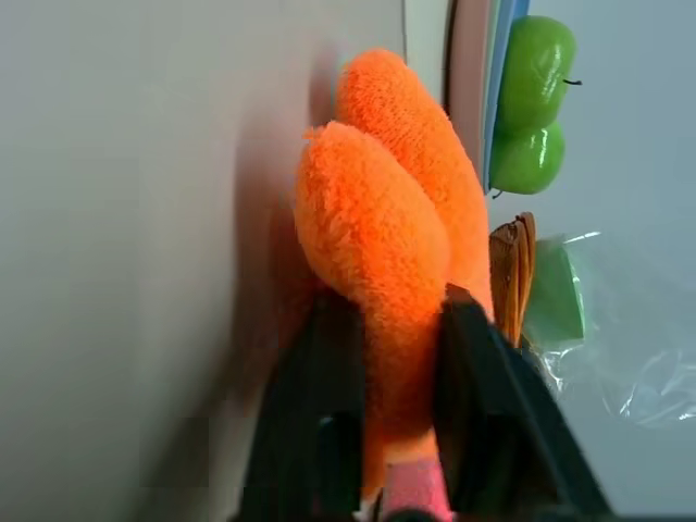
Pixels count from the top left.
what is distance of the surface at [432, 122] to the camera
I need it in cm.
About 11cm
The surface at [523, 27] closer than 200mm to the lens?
Nope
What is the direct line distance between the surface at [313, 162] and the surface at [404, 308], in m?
About 0.03m
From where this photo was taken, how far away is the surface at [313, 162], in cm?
About 7cm
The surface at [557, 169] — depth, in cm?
About 34cm
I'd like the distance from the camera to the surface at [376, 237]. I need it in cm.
About 7cm
